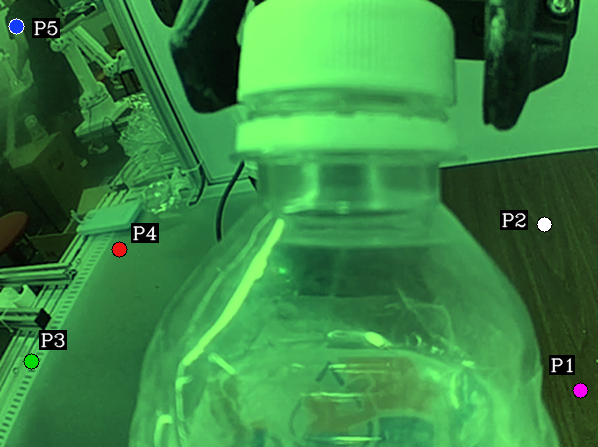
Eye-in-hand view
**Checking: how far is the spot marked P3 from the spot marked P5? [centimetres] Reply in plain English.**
Looks like 286.9 cm.

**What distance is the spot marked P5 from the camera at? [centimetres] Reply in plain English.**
246.7 cm, roughly.

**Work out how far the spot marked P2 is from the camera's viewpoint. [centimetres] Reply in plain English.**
Approximately 51.0 cm.

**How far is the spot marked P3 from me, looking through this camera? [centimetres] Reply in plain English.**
Roughly 61.1 cm from the viewpoint.

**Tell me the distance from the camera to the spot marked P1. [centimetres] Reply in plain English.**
Roughly 34.3 cm from the viewpoint.

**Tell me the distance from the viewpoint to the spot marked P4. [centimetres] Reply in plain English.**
It's roughly 76.9 cm from the lens.

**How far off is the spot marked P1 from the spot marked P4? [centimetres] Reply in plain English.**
Approximately 73.5 cm.

